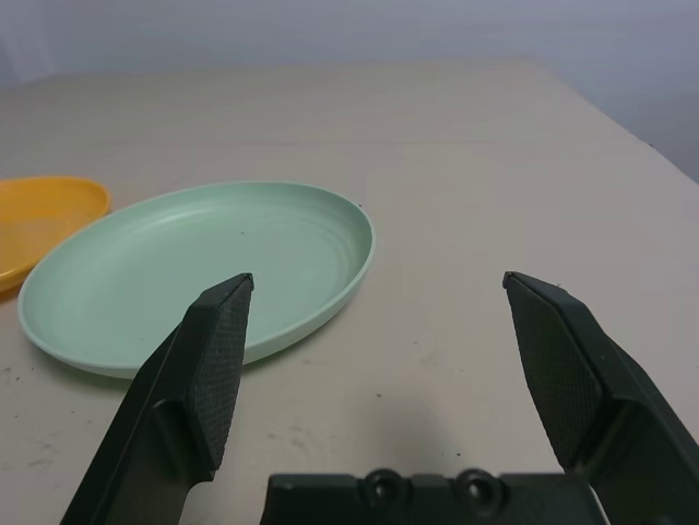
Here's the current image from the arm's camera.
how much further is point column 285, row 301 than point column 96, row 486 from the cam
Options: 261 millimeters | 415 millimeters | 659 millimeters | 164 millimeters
164 millimeters
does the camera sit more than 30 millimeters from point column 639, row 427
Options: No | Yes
Yes
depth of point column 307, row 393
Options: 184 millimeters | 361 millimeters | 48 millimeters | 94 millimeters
184 millimeters
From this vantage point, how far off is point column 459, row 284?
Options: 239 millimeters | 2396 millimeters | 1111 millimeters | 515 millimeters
239 millimeters
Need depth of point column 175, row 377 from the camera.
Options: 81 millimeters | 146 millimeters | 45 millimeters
81 millimeters
